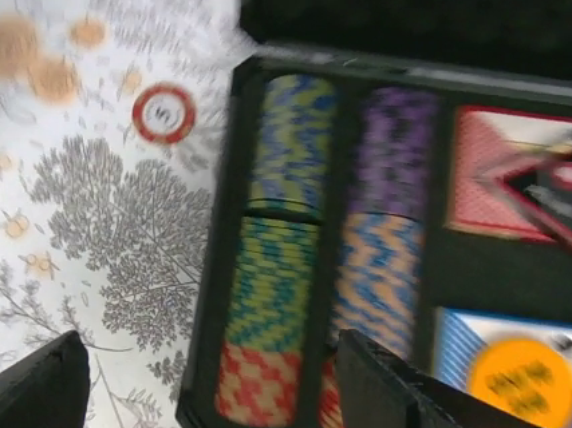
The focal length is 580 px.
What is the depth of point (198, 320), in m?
0.296
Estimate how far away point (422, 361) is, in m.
0.283
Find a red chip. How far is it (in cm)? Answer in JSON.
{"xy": [164, 106], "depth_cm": 36.4}
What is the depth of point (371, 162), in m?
0.291
